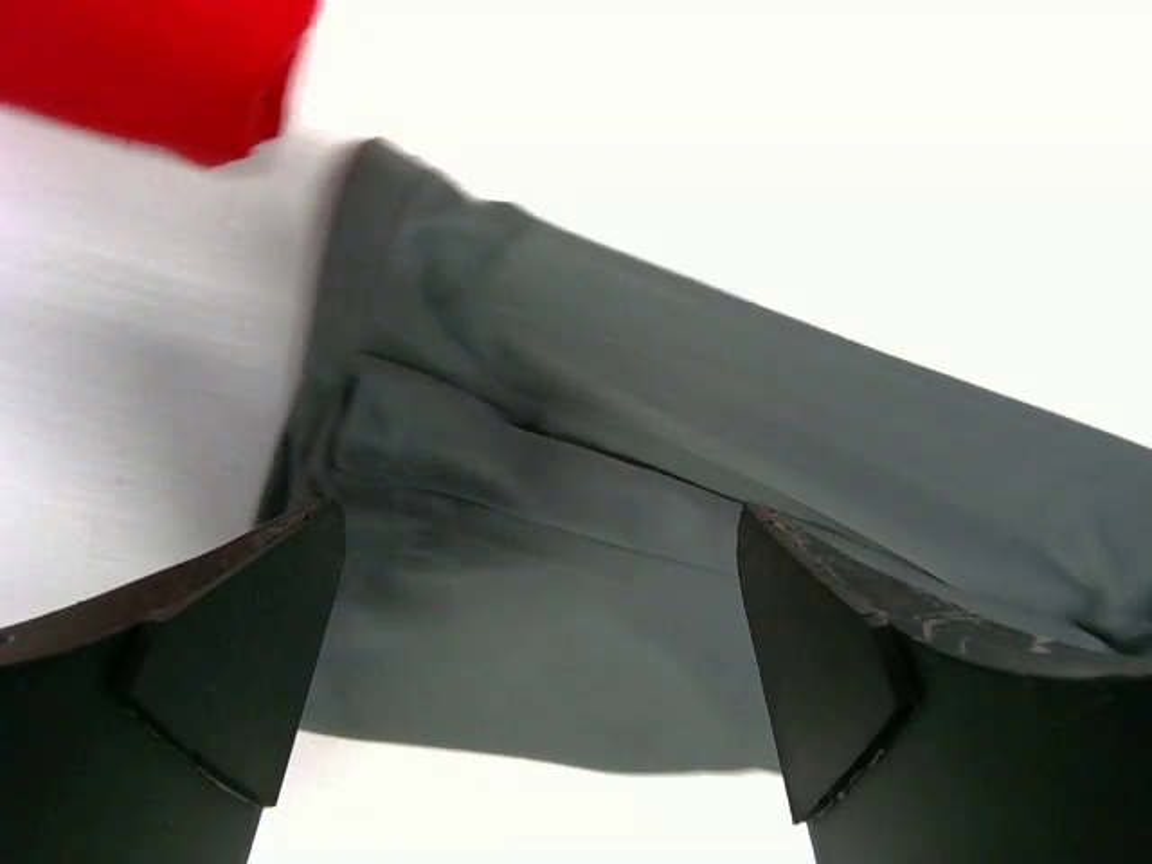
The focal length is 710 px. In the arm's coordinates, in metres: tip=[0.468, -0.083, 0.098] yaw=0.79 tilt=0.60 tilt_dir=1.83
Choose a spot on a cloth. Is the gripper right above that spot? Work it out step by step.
Cloth: pixel (182, 76)
Spot straight below the gripper: (463, 406)
Error right in the image ≈ -0.058 m
Error up in the image ≈ 0.086 m
Image right, in the arm's axes = (cos(yaw), sin(yaw)) = (cos(0.79), sin(0.79)) = (0.704, 0.710)
Image up, in the arm's axes = (-sin(yaw), cos(yaw)) = (-0.710, 0.704)
Move = error right * image right + error up * image up = -0.058 * (0.704, 0.710) + 0.086 * (-0.710, 0.704) = (-0.102, 0.019) m
Target = tip + move = (0.468, -0.083) + (-0.102, 0.019) = (0.366, -0.064) m
Length of the move = sqrt((-0.102)^2 + 0.019^2) = 0.104 m
Lined up (within 0.02 m)? 0.104 >= 0.02, so no
